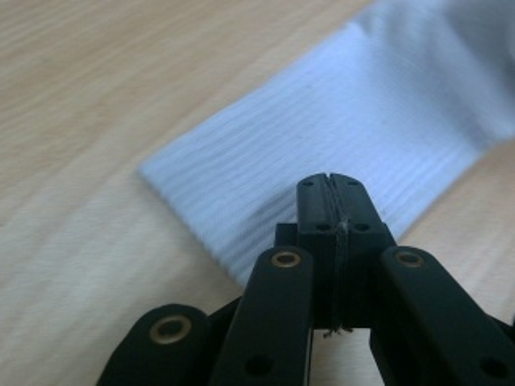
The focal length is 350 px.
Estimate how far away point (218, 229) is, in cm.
11.1
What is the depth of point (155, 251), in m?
0.107
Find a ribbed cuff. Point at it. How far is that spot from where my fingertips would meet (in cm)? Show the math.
Where the fingertips would meet: at (324, 216), depth ≈ 11.4 cm
Ribbed cuff: at (332, 121), depth ≈ 12.7 cm
Forward = object depth − fingertip depth = 12.7 − 11.4 = 1.3 cm
Right of the fingertips ≈ 0.4 cm
Down from the fingertips ≈ -3.4 cm
Straight-line distance = √(forward² + right² + down²) = √(1.3² + 0.4² + (-3.4)²) = 3.7 cm
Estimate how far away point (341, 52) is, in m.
0.137
